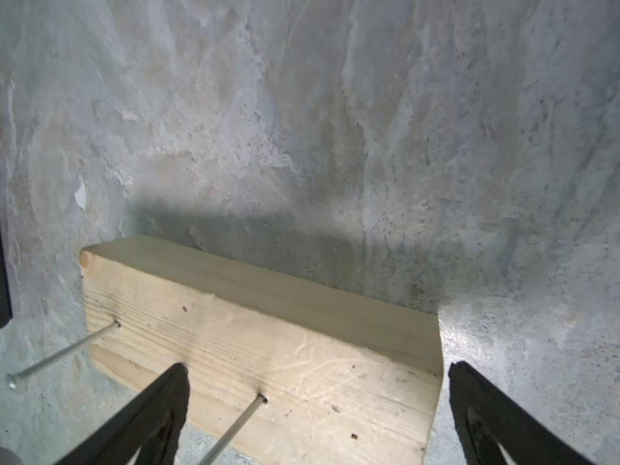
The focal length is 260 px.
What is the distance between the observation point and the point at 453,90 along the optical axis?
0.361 ft

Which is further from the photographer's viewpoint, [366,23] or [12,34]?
[12,34]

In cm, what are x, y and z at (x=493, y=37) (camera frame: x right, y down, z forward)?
(7.3, -7.3, 10.2)

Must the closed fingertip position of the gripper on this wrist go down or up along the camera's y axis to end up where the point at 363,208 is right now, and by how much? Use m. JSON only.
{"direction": "up", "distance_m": 0.061}

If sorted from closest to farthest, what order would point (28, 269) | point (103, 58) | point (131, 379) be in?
point (131, 379) → point (103, 58) → point (28, 269)

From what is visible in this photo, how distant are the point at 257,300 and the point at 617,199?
15.0 cm

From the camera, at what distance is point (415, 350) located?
102 mm

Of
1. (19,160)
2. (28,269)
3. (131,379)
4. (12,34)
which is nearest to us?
(131,379)

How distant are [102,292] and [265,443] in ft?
0.40

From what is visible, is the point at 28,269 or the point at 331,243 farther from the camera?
the point at 28,269

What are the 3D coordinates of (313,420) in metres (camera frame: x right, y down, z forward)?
(0.001, 0.076, 0.114)

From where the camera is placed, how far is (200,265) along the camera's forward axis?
0.505 ft

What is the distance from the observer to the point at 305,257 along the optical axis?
0.15 m

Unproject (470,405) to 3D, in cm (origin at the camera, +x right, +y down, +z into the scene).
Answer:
(5.2, 5.2, 8.5)

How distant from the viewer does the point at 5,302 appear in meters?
0.28

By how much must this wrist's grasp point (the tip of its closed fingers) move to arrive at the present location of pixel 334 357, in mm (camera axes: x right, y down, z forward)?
(8, -3, 9)

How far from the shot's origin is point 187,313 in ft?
0.43

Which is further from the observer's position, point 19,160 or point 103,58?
point 19,160

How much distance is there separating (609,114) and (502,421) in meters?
0.11

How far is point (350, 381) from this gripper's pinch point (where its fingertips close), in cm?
1.7

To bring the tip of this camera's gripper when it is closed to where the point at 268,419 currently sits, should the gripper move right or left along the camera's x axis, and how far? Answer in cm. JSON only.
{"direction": "left", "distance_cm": 2.2}

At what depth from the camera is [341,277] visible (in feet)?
0.47

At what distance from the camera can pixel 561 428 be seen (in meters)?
0.12

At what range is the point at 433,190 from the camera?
0.12 m

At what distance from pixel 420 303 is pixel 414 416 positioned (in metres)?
0.05

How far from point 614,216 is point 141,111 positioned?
252 mm

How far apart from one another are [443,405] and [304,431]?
7.3 centimetres
